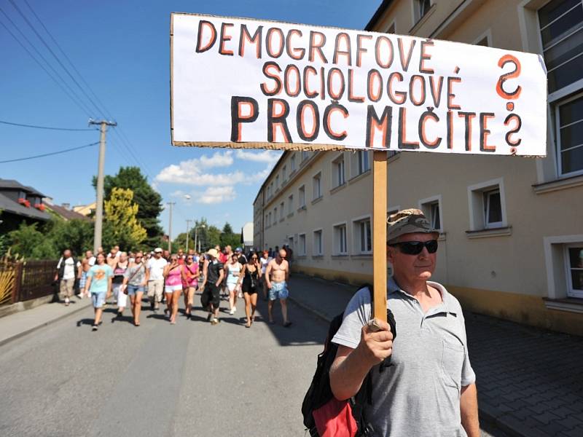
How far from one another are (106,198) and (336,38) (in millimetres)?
43287

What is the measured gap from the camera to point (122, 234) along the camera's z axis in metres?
26.7

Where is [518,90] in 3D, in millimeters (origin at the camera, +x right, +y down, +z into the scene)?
(1481, -834, 2219)

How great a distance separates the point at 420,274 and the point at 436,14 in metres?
11.0

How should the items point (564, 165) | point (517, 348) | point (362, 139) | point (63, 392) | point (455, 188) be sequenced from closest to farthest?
point (362, 139) < point (63, 392) < point (517, 348) < point (564, 165) < point (455, 188)

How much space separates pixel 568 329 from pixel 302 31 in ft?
23.8

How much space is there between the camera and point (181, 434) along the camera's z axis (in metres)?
3.28

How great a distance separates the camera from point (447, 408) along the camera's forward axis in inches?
59.7

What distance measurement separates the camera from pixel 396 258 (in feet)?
5.70

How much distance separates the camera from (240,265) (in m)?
10.7

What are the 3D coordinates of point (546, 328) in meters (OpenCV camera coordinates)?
(4.93, 2.12, 6.58)

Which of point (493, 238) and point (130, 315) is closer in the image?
point (493, 238)

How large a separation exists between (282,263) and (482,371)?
4862 millimetres

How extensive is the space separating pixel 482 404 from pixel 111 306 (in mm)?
11345

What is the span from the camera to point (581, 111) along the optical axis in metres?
6.64

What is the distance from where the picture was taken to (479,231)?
26.9ft

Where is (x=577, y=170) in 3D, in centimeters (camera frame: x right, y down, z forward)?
(547, -91, 650)

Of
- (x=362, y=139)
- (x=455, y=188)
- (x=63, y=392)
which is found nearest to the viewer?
(x=362, y=139)

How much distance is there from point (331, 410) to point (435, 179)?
377 inches

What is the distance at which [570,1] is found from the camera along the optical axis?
684 centimetres

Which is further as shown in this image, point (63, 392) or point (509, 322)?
point (509, 322)

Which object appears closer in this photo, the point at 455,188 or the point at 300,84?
the point at 300,84

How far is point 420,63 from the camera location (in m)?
2.03
